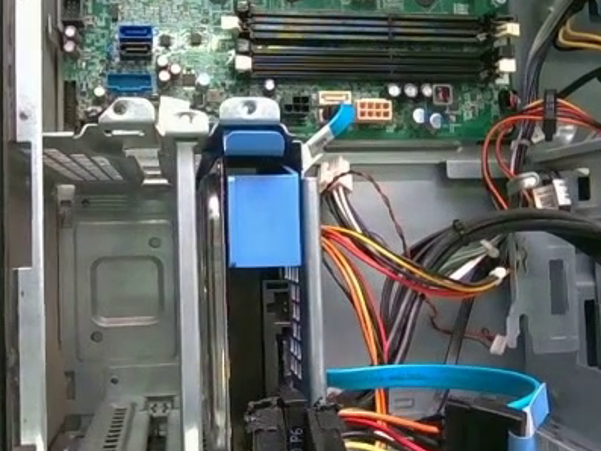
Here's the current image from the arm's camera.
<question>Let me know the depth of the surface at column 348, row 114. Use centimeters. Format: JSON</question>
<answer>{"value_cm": 28.4}</answer>
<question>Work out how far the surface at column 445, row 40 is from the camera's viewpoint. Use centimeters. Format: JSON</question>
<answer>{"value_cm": 33.4}</answer>
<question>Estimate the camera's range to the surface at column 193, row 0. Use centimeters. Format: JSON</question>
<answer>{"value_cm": 31.1}</answer>
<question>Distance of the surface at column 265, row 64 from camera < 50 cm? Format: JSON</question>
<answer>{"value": true}</answer>
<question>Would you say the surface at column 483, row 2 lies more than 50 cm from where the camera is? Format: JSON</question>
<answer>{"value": false}</answer>
